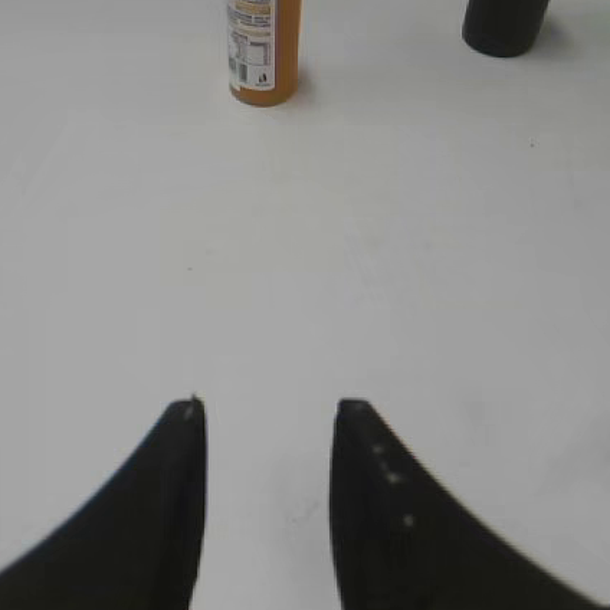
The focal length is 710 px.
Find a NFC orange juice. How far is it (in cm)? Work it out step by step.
Position in the image: (262, 20)
Opposite edges: (228, 24), (301, 24)
Apparent span = 301 − 228 = 73 px
Real span ≈ 5.1 cm
Depth = focal length × real span ÷ apparent span = 710 × 5.1 ÷ 73 = 49.6 cm
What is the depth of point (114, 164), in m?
0.486
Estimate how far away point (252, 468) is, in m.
0.347
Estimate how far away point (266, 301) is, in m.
0.411
